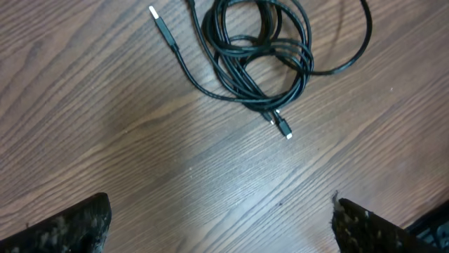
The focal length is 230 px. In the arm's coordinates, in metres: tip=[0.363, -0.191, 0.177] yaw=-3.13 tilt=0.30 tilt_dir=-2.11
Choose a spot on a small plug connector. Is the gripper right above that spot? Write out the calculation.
Small plug connector: pixel (161, 24)
Going straight down, the gripper lands at: (200, 123)
Offset right in the image ≈ -0.039 m
Offset up in the image ≈ 0.106 m
Image right, in the arm's axes = (cos(yaw), sin(yaw)) = (cos(-3.13), sin(-3.13)) = (-1.000, -0.012)
Image up, in the arm's axes = (-sin(yaw), cos(yaw)) = (0.012, -1.000)
Move = offset right × image right + offset up × image up = -0.039 × (-1.000, -0.012) + 0.106 × (0.012, -1.000) = (0.040, -0.106) m
Target = tip + move = (0.363, -0.191) + (0.040, -0.106) = (0.403, -0.297) m
Length of the move = √(0.040² + (-0.106)²) = 0.113 m
Lined up (within 0.02 m)? 0.113 ≥ 0.02, so no
